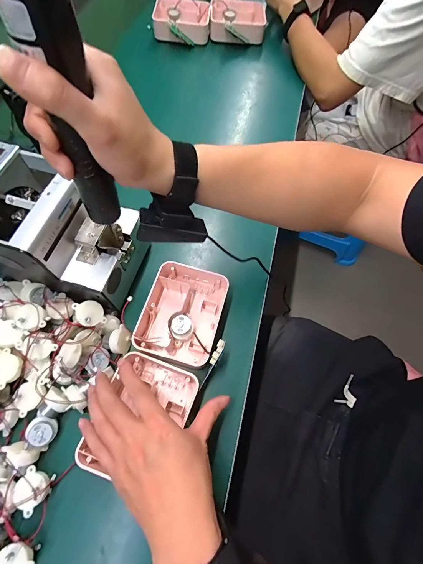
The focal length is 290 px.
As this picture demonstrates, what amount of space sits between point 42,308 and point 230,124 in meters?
0.492

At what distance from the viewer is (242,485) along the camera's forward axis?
0.398m

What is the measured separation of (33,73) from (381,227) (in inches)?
11.94

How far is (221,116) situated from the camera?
23.98 inches

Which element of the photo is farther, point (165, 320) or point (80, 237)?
point (165, 320)

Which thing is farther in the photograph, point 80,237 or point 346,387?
point 346,387

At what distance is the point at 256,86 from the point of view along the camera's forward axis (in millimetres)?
621

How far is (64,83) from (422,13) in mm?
600

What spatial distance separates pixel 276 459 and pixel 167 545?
0.230 metres

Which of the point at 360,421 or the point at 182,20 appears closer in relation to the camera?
the point at 360,421

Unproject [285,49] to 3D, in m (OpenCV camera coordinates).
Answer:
(0.169, -0.533, 0.657)

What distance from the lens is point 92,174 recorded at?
246 mm

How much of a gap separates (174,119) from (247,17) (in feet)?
0.976

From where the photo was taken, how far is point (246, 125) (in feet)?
1.883

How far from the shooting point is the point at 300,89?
24.87 inches

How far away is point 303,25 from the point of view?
0.587 metres

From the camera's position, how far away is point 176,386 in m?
0.370

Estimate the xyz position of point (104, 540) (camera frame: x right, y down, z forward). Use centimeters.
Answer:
(-11.4, 27.7, 30.6)

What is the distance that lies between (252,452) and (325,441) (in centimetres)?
11.0

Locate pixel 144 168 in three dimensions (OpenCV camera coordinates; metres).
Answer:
(-0.055, -0.092, 0.234)

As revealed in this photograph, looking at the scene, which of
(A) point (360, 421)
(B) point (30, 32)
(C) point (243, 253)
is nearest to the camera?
(B) point (30, 32)

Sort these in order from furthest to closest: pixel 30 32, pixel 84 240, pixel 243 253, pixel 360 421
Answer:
pixel 243 253 > pixel 360 421 > pixel 84 240 > pixel 30 32

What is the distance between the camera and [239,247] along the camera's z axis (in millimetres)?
509
